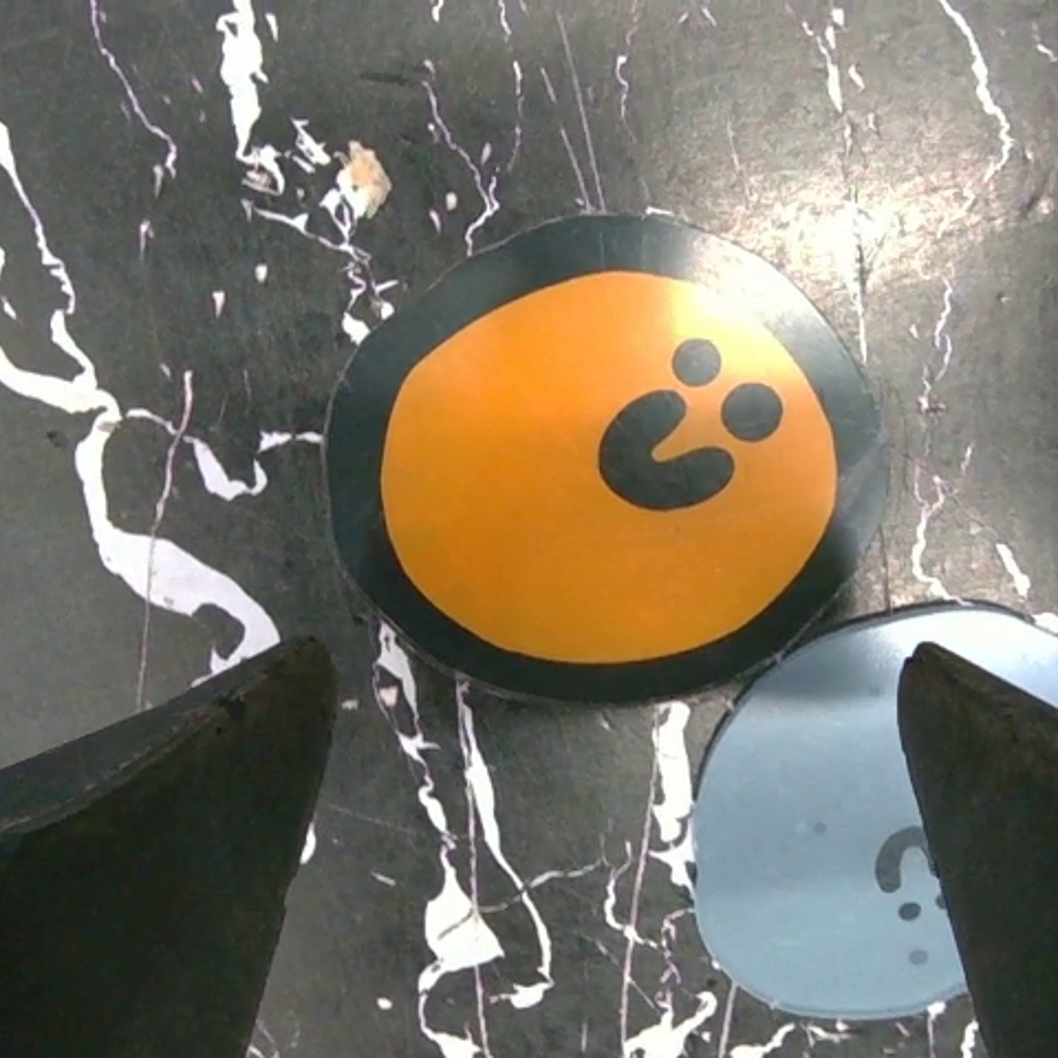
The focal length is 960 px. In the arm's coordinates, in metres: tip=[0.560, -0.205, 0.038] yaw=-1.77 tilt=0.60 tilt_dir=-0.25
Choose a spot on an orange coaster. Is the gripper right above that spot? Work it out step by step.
Orange coaster: pixel (605, 488)
Spot straight below the gripper: (611, 614)
Error right in the image ≈ -0.001 m
Error up in the image ≈ 0.023 m
Image right, in the arm's axes = (cos(yaw), sin(yaw)) = (cos(-1.77), sin(-1.77)) = (-0.198, -0.980)
Image up, in the arm's axes = (-sin(yaw), cos(yaw)) = (0.980, -0.198)
Move = error right × image right + error up × image up = -0.001 × (-0.198, -0.980) + 0.023 × (0.980, -0.198) = (0.023, -0.004) m
New position = tip + move = (0.560, -0.205) + (0.023, -0.004) = (0.583, -0.209) m
Distance to move = √(0.023² + (-0.004)²) = 0.023 m
Lined up (within 0.02 m)? 0.023 ≥ 0.02, so no
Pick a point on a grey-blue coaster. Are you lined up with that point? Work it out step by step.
Grey-blue coaster: pixel (823, 847)
Spot straight below the gripper: (611, 614)
Error right in the image ≈ 0.040 m
Error up in the image ≈ -0.047 m
Image right, in the arm's axes = (cos(yaw), sin(yaw)) = (cos(-1.77), sin(-1.77)) = (-0.198, -0.980)
Image up, in the arm's axes = (-sin(yaw), cos(yaw)) = (0.980, -0.198)
Move = error right × image right + error up × image up = 0.040 × (-0.198, -0.980) + (-0.047) × (0.980, -0.198) = (-0.054, -0.030) m
New position = tip + move = (0.560, -0.205) + (-0.054, -0.030) = (0.506, -0.235) m
Distance to move = √((-0.054)² + (-0.030)²) = 0.062 m
Lined up (within 0.02 m)? 0.062 ≥ 0.02, so no
